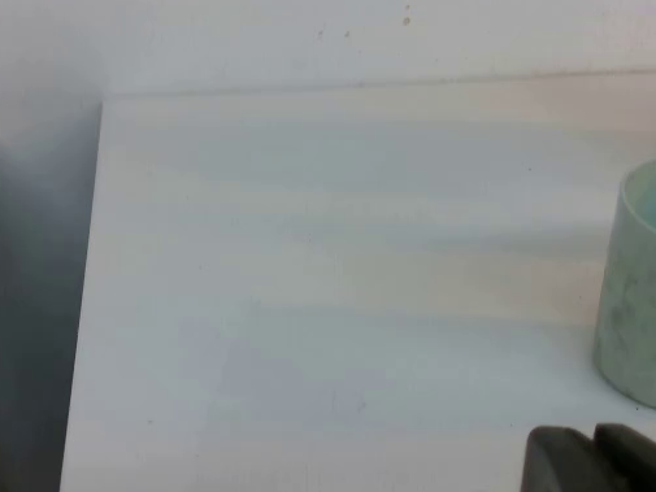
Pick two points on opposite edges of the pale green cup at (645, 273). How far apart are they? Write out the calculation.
True size ≈ 10.2 cm
Endpoints: (645, 162), (645, 405)
Apparent size = 405 − 162 = 243 px
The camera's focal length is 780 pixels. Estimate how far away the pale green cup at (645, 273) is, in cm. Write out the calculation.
Distance from the camera = focal length × true size / apparent size = 780 × 10.2 / 243 = 32.7 cm
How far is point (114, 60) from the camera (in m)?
0.605
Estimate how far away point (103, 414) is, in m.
0.346
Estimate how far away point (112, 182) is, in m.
0.511
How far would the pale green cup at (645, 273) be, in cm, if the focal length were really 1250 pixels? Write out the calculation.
Distance from the camera = focal length × true size / apparent size = 1250 × 10.2 / 243 = 52.5 cm
